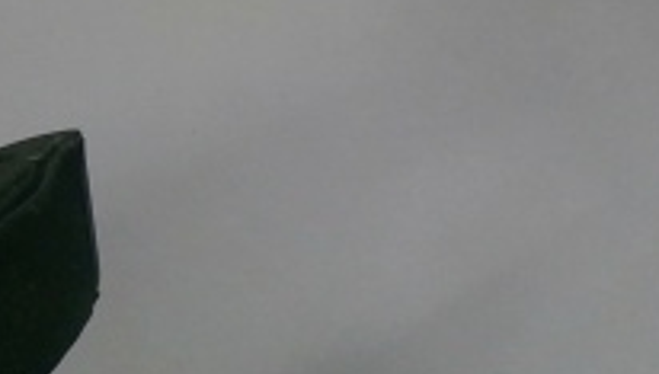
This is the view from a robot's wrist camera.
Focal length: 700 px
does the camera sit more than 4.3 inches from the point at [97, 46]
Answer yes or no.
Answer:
yes
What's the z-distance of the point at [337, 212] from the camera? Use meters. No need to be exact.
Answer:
approximately 0.17 meters
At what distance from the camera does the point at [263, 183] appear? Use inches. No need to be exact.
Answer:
approximately 7 inches
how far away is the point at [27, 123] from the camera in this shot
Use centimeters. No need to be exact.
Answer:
approximately 19 centimeters
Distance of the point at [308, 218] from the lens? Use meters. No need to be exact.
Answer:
approximately 0.17 meters
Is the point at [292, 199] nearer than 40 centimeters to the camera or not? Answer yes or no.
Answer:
yes
